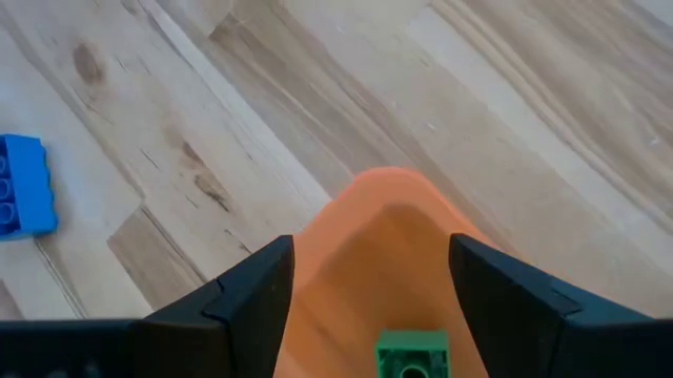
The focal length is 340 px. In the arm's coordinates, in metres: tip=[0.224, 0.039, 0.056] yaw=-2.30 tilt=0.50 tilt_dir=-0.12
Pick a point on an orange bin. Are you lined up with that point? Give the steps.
Orange bin: pixel (372, 274)
Spot straight below the gripper: (403, 232)
Error right in the picture ≈ -0.015 m
Error up in the picture ≈ -0.023 m
Picture right, in the arm's axes = (cos(yaw), sin(yaw)) = (cos(-2.30), sin(-2.30)) = (-0.666, -0.746)
Picture up, in the arm's axes = (-sin(yaw), cos(yaw)) = (0.746, -0.666)
Move = error right * picture right + error up * picture up = -0.015 * (-0.666, -0.746) + (-0.023) * (0.746, -0.666) = (-0.007, 0.027) m
Goal = tip + move = (0.224, 0.039) + (-0.007, 0.027) = (0.217, 0.066) m
Length of the move = sqrt((-0.007)^2 + 0.027^2) = 0.028 m
Lined up (within 0.02 m)? 0.028 >= 0.02, so no
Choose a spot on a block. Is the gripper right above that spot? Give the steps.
Block: pixel (28, 219)
Spot straight below the gripper: (403, 232)
Error right in the picture ≈ -0.229 m
Error up in the picture ≈ 0.002 m
Picture right, in the arm's axes = (cos(yaw), sin(yaw)) = (cos(-2.30), sin(-2.30)) = (-0.666, -0.746)
Picture up, in the arm's axes = (-sin(yaw), cos(yaw)) = (0.746, -0.666)
Move = error right * picture right + error up * picture up = -0.229 * (-0.666, -0.746) + 0.002 * (0.746, -0.666) = (0.154, 0.170) m
Goal = tip + move = (0.224, 0.039) + (0.154, 0.170) = (0.378, 0.209) m
Length of the move = sqrt(0.154^2 + 0.170^2) = 0.229 m
Lined up (within 0.02 m)? 0.229 >= 0.02, so no
